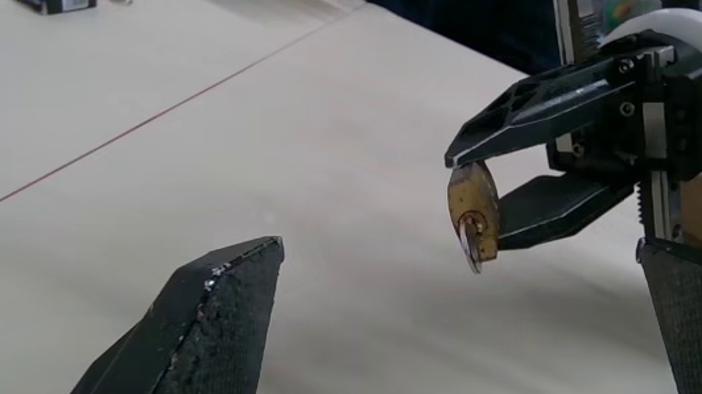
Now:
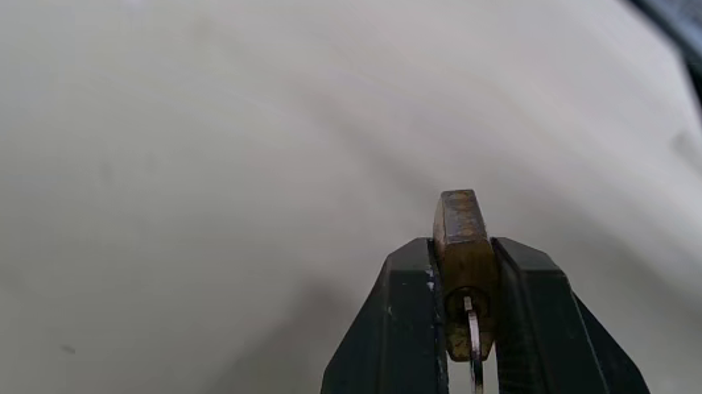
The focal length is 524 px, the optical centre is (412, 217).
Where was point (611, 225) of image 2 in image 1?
[544, 266]
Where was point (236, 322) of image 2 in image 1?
[340, 337]
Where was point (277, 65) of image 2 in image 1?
[333, 226]
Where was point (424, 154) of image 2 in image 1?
[415, 252]
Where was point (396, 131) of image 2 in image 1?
[398, 243]
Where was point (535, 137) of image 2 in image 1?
hidden
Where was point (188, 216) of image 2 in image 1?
[312, 302]
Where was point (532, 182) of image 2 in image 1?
hidden
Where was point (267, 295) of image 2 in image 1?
[349, 327]
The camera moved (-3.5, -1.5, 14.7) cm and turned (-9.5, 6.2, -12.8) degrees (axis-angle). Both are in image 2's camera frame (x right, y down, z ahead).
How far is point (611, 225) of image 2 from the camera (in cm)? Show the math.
Match in image 1: (544, 266)
Lens distortion: small
Corrected for the turn = (544, 266) rotated by (9.5, -6.2, 12.8) degrees = (481, 201)
Shift in x = 481 − 611 = -130 px
Pixels from centre = 481 − 412 = 69 px
Depth = (focal length × move right − pixels from centre × move ahead) / shift = (524 × (-3.5) − 69 × 14.7) / (-130) = (-1834 − 1014.3) / (-130) = -2848.3 / (-130) = 21.9 cm
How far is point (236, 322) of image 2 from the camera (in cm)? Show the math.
Match in image 1: (340, 337)
Lens distortion: small
Corrected for the turn = (340, 337) rotated by (9.5, -6.2, 12.8) degrees = (268, 225)
Shift in y = 225 − 322 = -97 px
Pixels from centre = 225 − 217 = 8 px
Depth = (focal length × move down − pixels from centre × move ahead) / shift = (524 × (-1.5) − 8 × 14.7) / (-97) = (-786 − 117.6) / (-97) = -903.6 / (-97) = 9.3 cm
